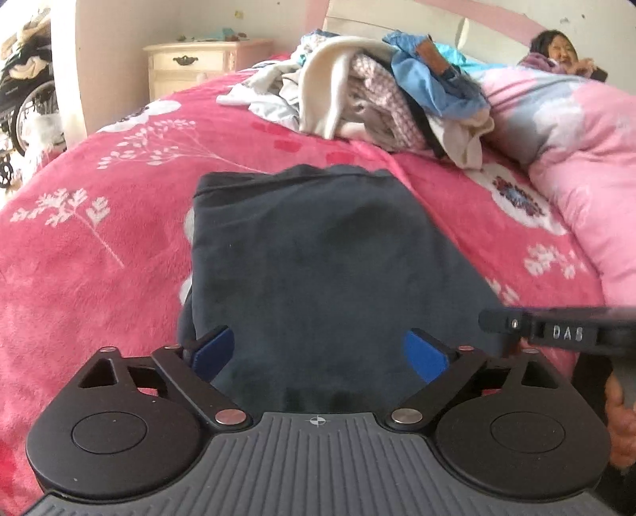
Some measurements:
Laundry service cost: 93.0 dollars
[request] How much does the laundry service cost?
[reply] The laundry service costs 93.0 dollars.
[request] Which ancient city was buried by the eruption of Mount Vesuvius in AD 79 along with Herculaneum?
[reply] Pompeii was buried along with Herculaneum.
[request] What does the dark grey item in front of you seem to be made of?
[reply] It seems to be made of soft woven fabric.
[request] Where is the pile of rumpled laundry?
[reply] It is on the bed, behind the dark grey folded cloth.
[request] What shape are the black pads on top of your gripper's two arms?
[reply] Round, like discs
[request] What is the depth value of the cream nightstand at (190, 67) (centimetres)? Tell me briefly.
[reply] Looking through the camera, the cream nightstand at (190, 67) is about 106.9 cm away.
